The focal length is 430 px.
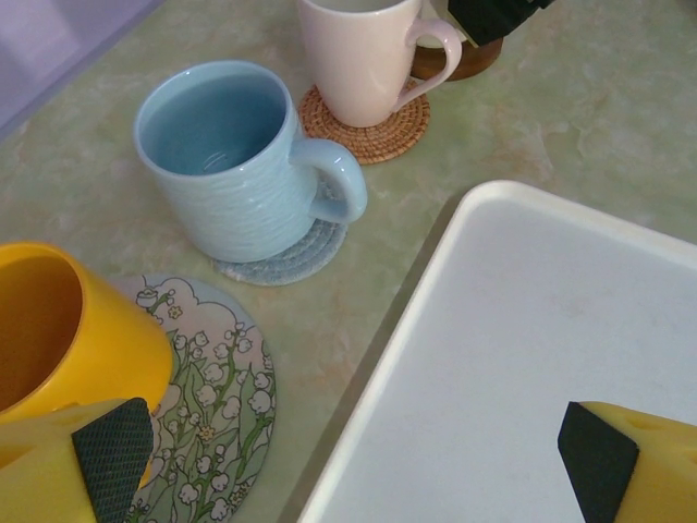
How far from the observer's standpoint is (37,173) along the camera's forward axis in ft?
1.14

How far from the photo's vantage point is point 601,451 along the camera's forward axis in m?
0.08

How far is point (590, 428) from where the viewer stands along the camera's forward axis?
0.272 ft

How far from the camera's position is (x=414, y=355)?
0.848ft

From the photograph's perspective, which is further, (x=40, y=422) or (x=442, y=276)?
(x=442, y=276)

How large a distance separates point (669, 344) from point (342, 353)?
0.20 metres

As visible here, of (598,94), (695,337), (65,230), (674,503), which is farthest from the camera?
(598,94)

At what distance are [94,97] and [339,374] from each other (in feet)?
1.11

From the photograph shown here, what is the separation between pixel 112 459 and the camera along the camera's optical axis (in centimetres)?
8.1

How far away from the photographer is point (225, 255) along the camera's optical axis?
281 millimetres

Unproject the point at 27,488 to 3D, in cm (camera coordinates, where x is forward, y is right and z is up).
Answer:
(6.1, -4.6, -3.3)

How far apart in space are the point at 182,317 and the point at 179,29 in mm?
309

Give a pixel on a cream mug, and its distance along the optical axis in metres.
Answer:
(359, 56), 0.267 metres

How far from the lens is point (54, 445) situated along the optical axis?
0.224ft

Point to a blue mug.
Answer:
[230,163]

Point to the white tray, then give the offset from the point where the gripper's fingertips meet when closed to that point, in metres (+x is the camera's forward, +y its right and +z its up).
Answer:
[545, 361], offset (0.157, 0.115, -0.029)

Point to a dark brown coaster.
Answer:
(468, 60)

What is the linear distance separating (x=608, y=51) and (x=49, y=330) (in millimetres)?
477

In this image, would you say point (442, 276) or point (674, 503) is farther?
point (442, 276)

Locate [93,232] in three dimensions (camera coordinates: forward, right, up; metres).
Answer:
(0.317, -0.191, 0.021)

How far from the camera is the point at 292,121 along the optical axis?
235mm

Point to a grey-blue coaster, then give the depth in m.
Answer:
(295, 256), 0.292 m

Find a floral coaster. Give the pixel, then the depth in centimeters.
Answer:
(208, 404), 25.3 centimeters
